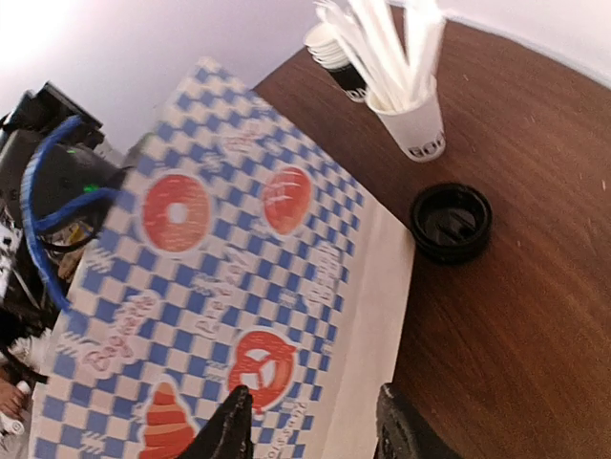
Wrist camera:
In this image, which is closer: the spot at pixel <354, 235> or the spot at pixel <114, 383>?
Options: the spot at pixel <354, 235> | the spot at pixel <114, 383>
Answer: the spot at pixel <114, 383>
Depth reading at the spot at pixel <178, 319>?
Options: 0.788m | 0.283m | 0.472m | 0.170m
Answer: 0.170m
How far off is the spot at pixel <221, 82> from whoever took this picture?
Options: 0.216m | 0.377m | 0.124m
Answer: 0.216m
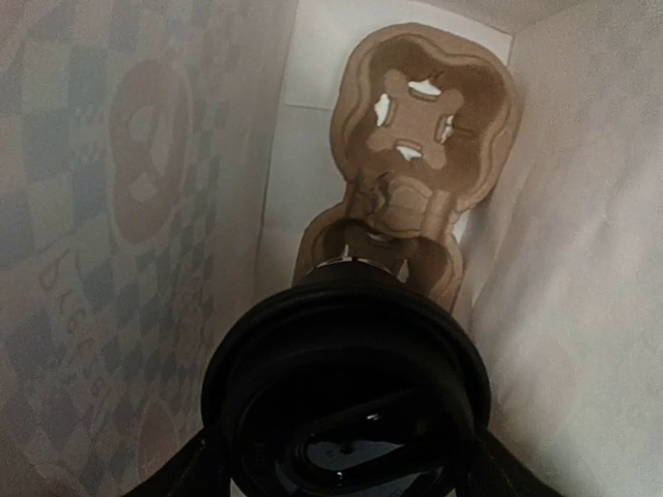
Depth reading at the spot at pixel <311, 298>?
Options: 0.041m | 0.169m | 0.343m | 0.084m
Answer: 0.084m
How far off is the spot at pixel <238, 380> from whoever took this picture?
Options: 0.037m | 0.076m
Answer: 0.076m
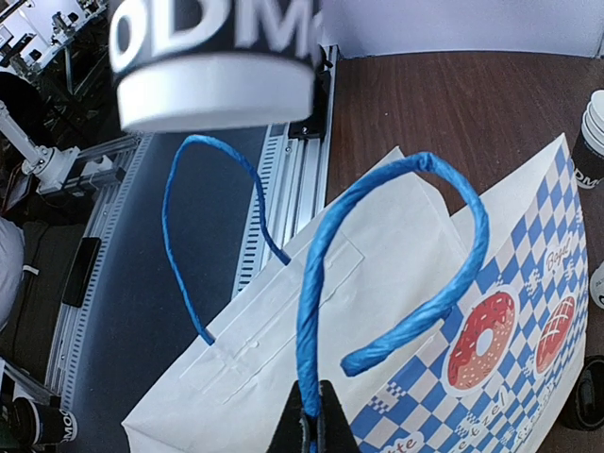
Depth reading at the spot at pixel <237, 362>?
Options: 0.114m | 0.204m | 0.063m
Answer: 0.204m
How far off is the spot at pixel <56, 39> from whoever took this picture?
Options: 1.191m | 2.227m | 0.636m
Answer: 2.227m
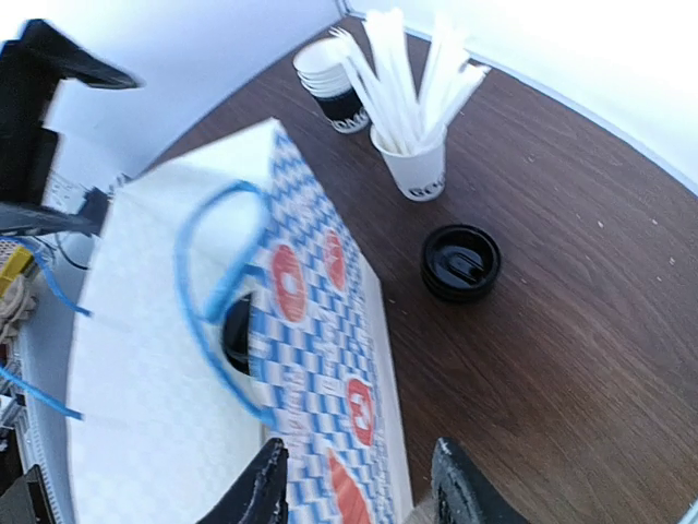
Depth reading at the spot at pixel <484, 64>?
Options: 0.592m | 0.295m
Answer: 0.592m
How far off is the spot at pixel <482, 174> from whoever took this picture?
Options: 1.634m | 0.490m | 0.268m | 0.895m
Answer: 0.490m
